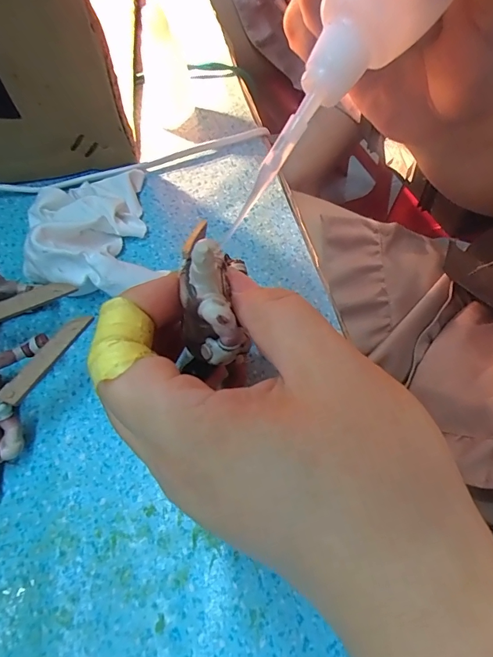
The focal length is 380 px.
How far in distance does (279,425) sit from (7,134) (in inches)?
9.08

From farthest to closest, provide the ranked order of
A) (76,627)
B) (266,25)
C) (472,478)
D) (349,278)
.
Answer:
1. (266,25)
2. (349,278)
3. (472,478)
4. (76,627)

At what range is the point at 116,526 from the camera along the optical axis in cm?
14.5

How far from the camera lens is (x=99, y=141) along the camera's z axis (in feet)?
0.754

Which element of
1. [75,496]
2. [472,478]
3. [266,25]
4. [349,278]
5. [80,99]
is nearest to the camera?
[75,496]

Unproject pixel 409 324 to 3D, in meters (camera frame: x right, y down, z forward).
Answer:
(0.136, -0.004, 0.319)

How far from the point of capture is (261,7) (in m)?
0.761

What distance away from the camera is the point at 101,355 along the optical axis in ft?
0.343

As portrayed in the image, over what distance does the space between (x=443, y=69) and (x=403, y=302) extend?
0.713 feet

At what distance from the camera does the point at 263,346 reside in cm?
11.6

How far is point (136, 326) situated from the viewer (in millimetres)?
113

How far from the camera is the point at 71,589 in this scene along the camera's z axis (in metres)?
0.135

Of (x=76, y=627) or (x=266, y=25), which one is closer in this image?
(x=76, y=627)

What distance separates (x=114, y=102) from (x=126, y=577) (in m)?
0.228

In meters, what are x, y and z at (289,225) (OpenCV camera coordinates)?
(0.025, -0.059, 0.220)

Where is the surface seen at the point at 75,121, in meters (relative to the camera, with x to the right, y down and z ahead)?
(-0.096, -0.117, 0.216)

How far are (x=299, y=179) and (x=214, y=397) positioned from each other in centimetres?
66.4

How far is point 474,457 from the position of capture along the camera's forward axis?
251 mm

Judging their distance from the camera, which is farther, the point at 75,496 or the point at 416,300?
the point at 416,300

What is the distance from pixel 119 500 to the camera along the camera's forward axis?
150 mm

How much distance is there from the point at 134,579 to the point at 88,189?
0.200m

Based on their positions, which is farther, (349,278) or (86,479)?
(349,278)

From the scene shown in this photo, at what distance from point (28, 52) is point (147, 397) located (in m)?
0.190
